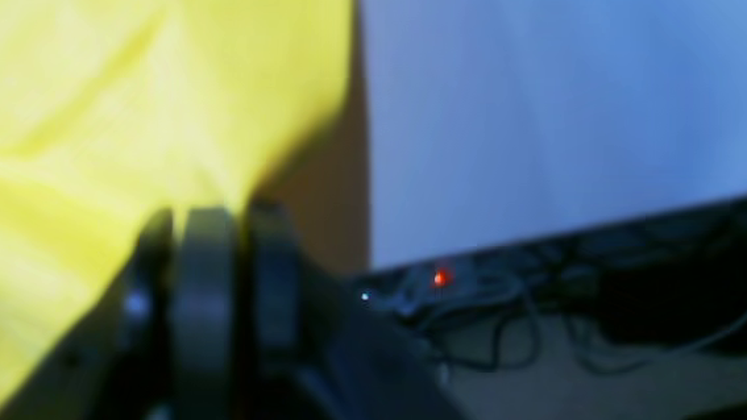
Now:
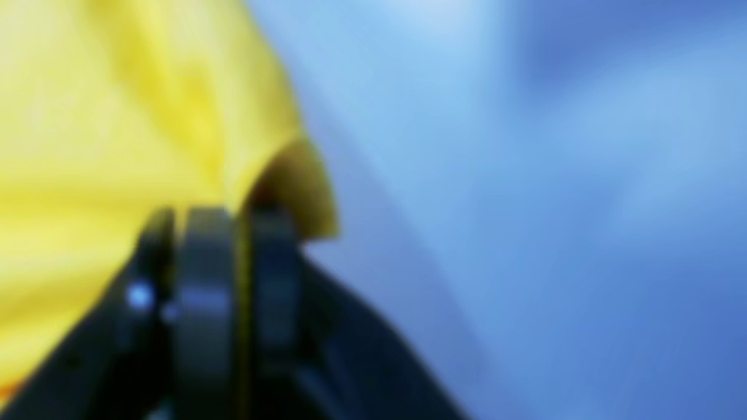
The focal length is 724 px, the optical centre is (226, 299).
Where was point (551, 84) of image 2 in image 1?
out of view
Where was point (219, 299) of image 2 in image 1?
moved
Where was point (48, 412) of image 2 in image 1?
on the gripper
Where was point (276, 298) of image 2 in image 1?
on the gripper
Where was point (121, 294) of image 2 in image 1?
on the gripper
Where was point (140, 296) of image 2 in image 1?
on the gripper
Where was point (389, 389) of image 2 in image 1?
on the gripper
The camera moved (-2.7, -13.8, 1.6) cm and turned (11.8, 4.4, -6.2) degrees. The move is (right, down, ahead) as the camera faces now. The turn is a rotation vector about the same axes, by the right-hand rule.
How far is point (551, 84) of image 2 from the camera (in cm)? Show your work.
Match in image 1: out of view, so can't triangulate
Estimated depth: about 15.6 cm
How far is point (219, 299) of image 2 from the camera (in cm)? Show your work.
Match in image 1: it moved, so can't triangulate
Estimated depth: about 8.8 cm
